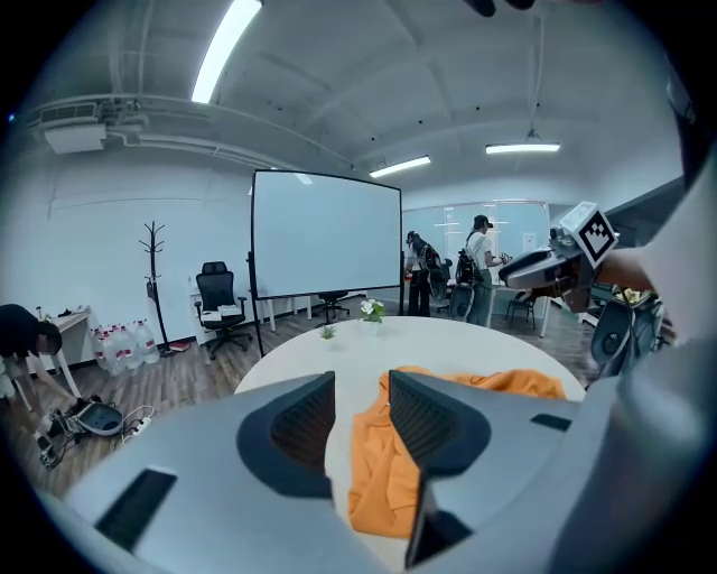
Is point x=363, y=297 further away from the camera than point x=454, y=231?
(A) No (B) Yes
B
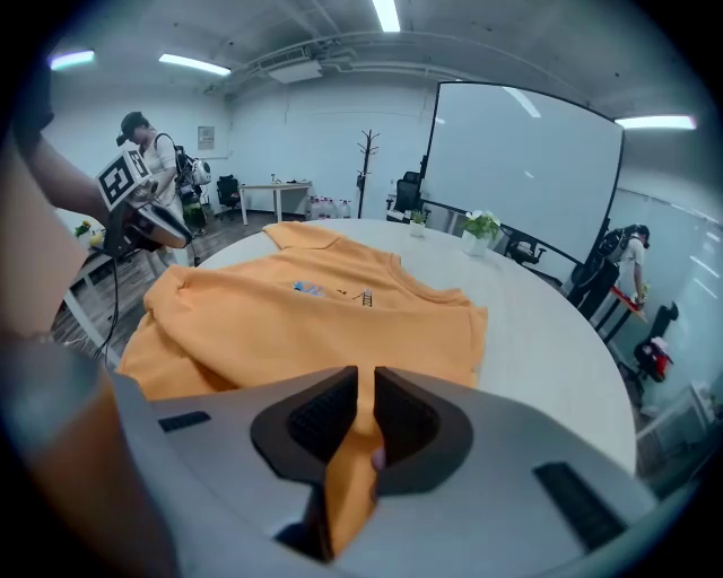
Is point x=250, y=222 further away from the camera than point x=510, y=351?
(A) No (B) Yes
B
